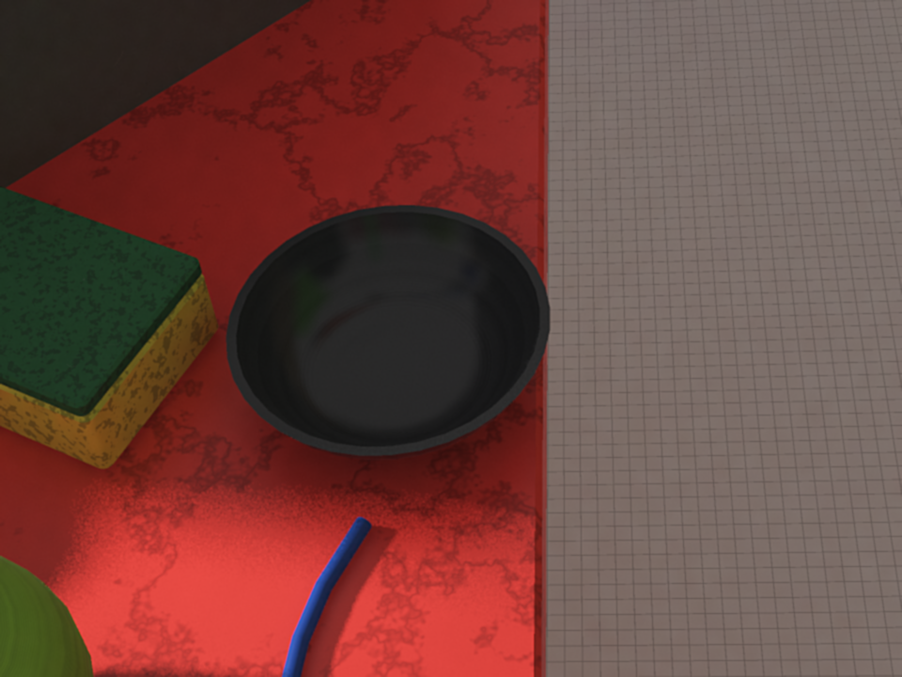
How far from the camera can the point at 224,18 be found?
60.6 cm

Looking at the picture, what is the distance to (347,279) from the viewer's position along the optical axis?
1.723ft

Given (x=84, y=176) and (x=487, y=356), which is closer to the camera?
(x=487, y=356)

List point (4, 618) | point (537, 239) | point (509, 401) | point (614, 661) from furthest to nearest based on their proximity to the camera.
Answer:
point (614, 661), point (537, 239), point (509, 401), point (4, 618)

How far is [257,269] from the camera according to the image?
1.675ft

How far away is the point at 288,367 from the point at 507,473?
75 millimetres

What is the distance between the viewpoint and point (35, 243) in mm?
516

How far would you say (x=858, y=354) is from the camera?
1.442 meters

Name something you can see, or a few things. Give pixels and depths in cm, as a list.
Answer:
- bowl (388, 331): 51.9 cm

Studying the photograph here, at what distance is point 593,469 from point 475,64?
2.702 ft

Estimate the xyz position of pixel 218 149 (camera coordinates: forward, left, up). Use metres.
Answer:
(0.583, 0.080, 0.065)

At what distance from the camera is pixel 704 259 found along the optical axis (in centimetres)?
152.5

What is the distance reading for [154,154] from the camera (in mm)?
584

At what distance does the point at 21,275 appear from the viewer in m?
0.508

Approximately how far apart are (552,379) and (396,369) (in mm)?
951

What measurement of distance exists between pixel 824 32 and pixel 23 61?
4.197 ft

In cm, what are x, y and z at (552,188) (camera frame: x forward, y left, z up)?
(159.9, -9.5, 14.2)

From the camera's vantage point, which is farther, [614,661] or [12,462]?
[614,661]
